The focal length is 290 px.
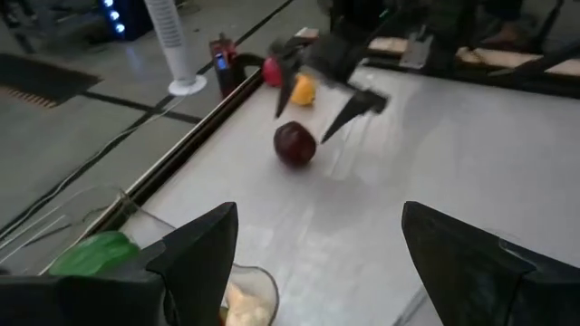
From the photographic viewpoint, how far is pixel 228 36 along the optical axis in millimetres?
2941

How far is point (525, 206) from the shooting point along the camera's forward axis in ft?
1.325

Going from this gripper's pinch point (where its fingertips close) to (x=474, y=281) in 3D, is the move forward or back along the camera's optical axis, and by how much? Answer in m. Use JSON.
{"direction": "back", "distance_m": 0.040}

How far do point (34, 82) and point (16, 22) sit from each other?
2.777ft

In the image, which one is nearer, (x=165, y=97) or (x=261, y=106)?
(x=261, y=106)

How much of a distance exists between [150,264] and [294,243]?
12.95 inches

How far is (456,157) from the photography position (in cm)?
47.8

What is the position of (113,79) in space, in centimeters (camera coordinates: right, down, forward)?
(-151.9, -73.3, 246.6)

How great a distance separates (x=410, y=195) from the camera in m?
0.426

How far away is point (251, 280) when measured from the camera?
347 mm

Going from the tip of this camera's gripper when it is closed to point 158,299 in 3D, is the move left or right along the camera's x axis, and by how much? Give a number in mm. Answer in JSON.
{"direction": "left", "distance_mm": 36}

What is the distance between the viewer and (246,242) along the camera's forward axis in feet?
1.258

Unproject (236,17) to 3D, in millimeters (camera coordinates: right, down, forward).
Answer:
(-643, -1677, 3305)

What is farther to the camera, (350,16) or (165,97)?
(165,97)

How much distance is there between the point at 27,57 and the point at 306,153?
12.008ft

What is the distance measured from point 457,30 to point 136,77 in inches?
100.90

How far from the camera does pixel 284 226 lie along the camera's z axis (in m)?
0.397

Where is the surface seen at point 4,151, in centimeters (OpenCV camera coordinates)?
(-185.3, -9.0, 187.1)

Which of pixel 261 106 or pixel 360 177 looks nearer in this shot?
pixel 360 177

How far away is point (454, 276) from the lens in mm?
77

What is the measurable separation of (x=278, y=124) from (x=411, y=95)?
0.286m

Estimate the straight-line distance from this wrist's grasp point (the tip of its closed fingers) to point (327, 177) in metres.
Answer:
0.350

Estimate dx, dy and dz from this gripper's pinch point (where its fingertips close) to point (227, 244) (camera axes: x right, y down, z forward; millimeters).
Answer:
(-31, 6, -16)

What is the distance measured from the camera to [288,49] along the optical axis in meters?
0.416

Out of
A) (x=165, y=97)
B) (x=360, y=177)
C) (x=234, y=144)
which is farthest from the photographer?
(x=165, y=97)

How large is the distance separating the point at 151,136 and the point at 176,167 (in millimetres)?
1610

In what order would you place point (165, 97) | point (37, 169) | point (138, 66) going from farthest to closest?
point (138, 66) → point (165, 97) → point (37, 169)
